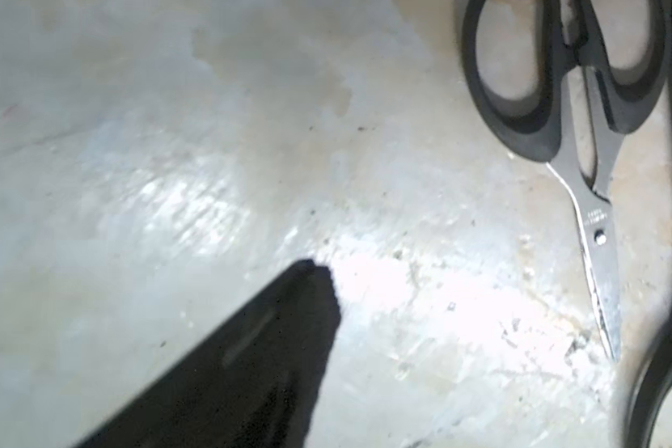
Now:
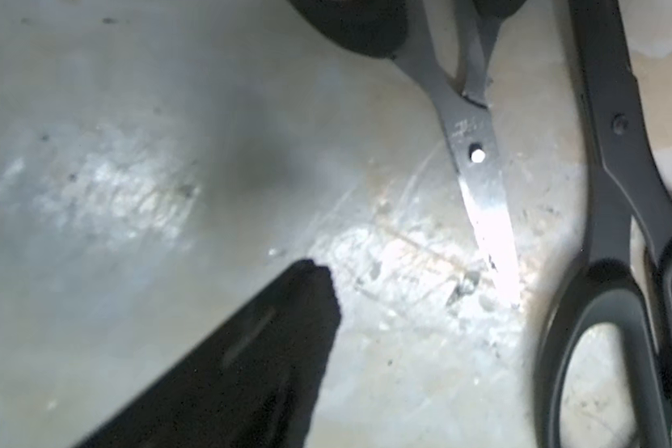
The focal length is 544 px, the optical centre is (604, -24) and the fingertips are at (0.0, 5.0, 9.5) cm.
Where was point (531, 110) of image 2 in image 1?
[639, 202]
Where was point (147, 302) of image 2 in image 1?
[363, 338]
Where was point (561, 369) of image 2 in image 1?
[652, 417]
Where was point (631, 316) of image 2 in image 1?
out of view
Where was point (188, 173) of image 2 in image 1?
[399, 241]
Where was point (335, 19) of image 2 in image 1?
[510, 131]
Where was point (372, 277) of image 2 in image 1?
[514, 330]
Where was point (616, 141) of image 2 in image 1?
out of view
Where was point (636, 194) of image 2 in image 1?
out of view
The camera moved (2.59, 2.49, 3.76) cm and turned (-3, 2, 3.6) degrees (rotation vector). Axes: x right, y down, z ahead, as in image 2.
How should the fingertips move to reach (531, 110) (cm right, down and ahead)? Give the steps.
Match in image 1: (639, 202)
Lens distortion: small
Without the rotation = (639, 202) rotated by (3, -2, -3.6) degrees = (632, 167)
Parallax in x = 632 - 531 = 101 px
Pixels from centre = 632 - 604 = 28 px
Depth = (focal length * move right - pixels from centre * move ahead) / parallax = (544 * 2.59 - 28 * 3.76) / 101 = (1408.96 - 105.28) / 101 = 1303.68 / 101 = 12.9 cm
Right of the camera: about -1.7 cm
Down from the camera: about 3.0 cm
Offset = (right, down, depth) - fingertips = (-1.7, 3.0, 12.9) - (0.0, 5.0, 9.5) = (-1.7, -2.0, 3.4) cm
Between the fingers? no
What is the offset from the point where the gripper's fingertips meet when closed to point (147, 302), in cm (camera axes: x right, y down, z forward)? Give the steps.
Match in image 1: (363, 338)
Lens distortion: small
Without the rotation = (363, 338) rotated by (3, -2, -3.6) degrees = (371, 318)
Parallax in x = 371 - 147 = 224 px
Pixels from centre = 371 - 604 = -233 px
Depth = (focal length * move right - pixels from centre * move ahead) / parallax = (544 * 2.59 - (-233) * 3.76) / 224 = (1408.96 - (-876.08)) / 224 = 2285.04 / 224 = 10.2 cm
Right of the camera: about -8.6 cm
Down from the camera: about 5.7 cm
Offset = (right, down, depth) - fingertips = (-8.6, 5.7, 10.2) - (0.0, 5.0, 9.5) = (-8.6, 0.7, 0.7) cm
Between the fingers? no
